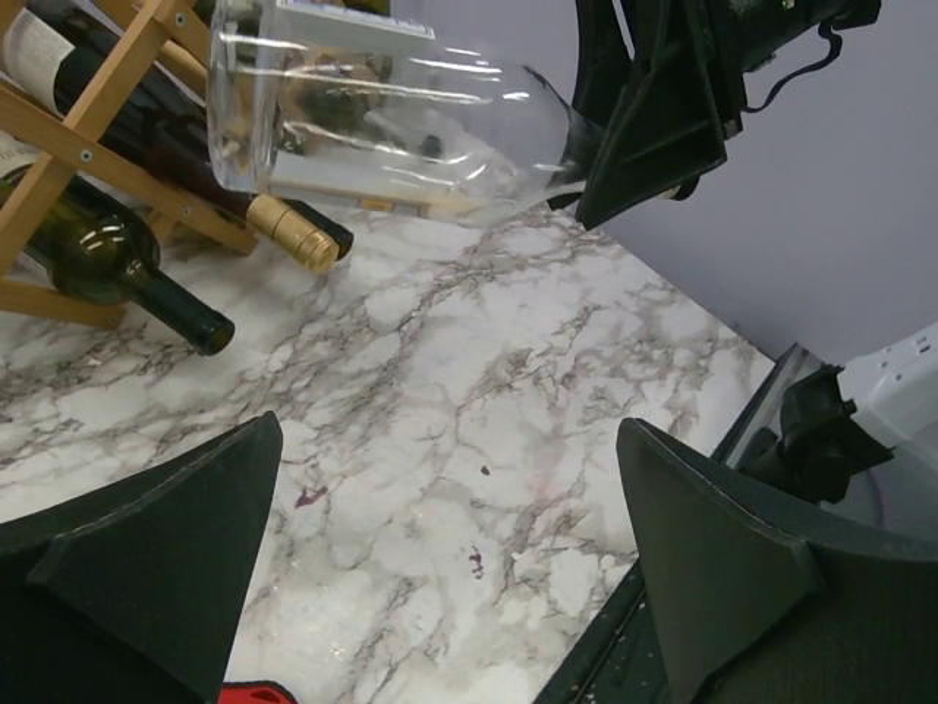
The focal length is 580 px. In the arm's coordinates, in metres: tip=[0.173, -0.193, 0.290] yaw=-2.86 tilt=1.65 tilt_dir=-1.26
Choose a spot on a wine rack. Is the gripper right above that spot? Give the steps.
Wine rack: at (164, 33)
Going straight down, the gripper lands: below the image
Gap right in the image ≈ -0.187 m
Gap up in the image ≈ 0.318 m
Image right, in the arm's axes = (cos(yaw), sin(yaw)) = (cos(-2.86), sin(-2.86)) = (-0.961, -0.278)
Image up, in the arm's axes = (-sin(yaw), cos(yaw)) = (0.278, -0.961)
Move = gap right · image right + gap up · image up = -0.187 · (-0.961, -0.278) + 0.318 · (0.278, -0.961) = (0.268, -0.254) m
Target = tip + move = (0.173, -0.193) + (0.268, -0.254) = (0.441, -0.447) m
Distance to move = √(0.268² + (-0.254)²) = 0.369 m
Lined up (within 0.02 m)? 0.369 ≥ 0.02, so no
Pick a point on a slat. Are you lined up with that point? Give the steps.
Slat: at (24, 299)
Going straight down, the gripper lands: below the image
Gap right in the image ≈ -0.242 m
Gap up in the image ≈ 0.201 m
Image right, in the arm's axes = (cos(yaw), sin(yaw)) = (cos(-2.86), sin(-2.86)) = (-0.961, -0.278)
Image up, in the arm's axes = (-sin(yaw), cos(yaw)) = (0.278, -0.961)
Move = gap right · image right + gap up · image up = -0.242 · (-0.961, -0.278) + 0.201 · (0.278, -0.961) = (0.288, -0.126) m
Target = tip + move = (0.173, -0.193) + (0.288, -0.126) = (0.461, -0.319) m
Distance to move = √(0.288² + (-0.126)²) = 0.314 m
Lined up (within 0.02 m)? 0.314 ≥ 0.02, so no
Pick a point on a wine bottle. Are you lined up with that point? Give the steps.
Wine bottle: at (157, 128)
Going straight down, the gripper lands: below the image
Gap right in the image ≈ -0.193 m
Gap up in the image ≈ 0.310 m
Image right, in the arm's axes = (cos(yaw), sin(yaw)) = (cos(-2.86), sin(-2.86)) = (-0.961, -0.278)
Image up, in the arm's axes = (-sin(yaw), cos(yaw)) = (0.278, -0.961)
Move = gap right · image right + gap up · image up = -0.193 · (-0.961, -0.278) + 0.310 · (0.278, -0.961) = (0.272, -0.244) m
Target = tip + move = (0.173, -0.193) + (0.272, -0.244) = (0.445, -0.437) m
Distance to move = √(0.272² + (-0.244)²) = 0.365 m
Lined up (within 0.02 m)? 0.365 ≥ 0.02, so no
